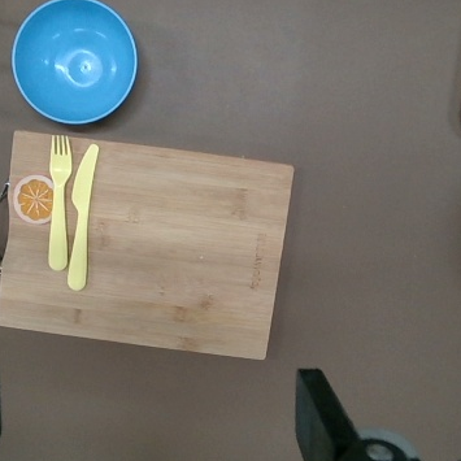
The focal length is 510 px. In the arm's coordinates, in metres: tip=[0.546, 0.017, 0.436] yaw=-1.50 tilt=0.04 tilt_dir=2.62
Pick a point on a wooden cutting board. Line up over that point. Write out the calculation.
Wooden cutting board: at (186, 224)
Going straight down, the gripper lands at: (181, 198)
Error right in the picture ≈ 0.005 m
Error up in the picture ≈ -0.030 m
Picture right, in the arm's axes = (cos(yaw), sin(yaw)) = (cos(-1.50), sin(-1.50)) = (0.071, -0.997)
Picture up, in the arm's axes = (-sin(yaw), cos(yaw)) = (0.997, 0.071)
Move = error right · picture right + error up · picture up = 0.005 · (0.071, -0.997) + (-0.030) · (0.997, 0.071) = (-0.030, -0.007) m
Target = tip + move = (0.546, 0.017) + (-0.030, -0.007) = (0.516, 0.010) m
Distance to move = √((-0.030)² + (-0.007)²) = 0.031 m
Lined up before the move (within 0.02 m)? 0.031 ≥ 0.02, so no
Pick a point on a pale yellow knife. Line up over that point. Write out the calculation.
Pale yellow knife: at (82, 187)
Going straight down, the gripper lands at: (181, 198)
Error right in the picture ≈ -0.114 m
Error up in the picture ≈ 0.014 m
Picture right, in the arm's axes = (cos(yaw), sin(yaw)) = (cos(-1.50), sin(-1.50)) = (0.071, -0.997)
Picture up, in the arm's axes = (-sin(yaw), cos(yaw)) = (0.997, 0.071)
Move = error right · picture right + error up · picture up = -0.114 · (0.071, -0.997) + 0.014 · (0.997, 0.071) = (0.006, 0.115) m
Target = tip + move = (0.546, 0.017) + (0.006, 0.115) = (0.552, 0.132) m
Distance to move = √(0.006² + 0.115²) = 0.115 m
Lined up before the move (within 0.02 m)? 0.115 ≥ 0.02, so no
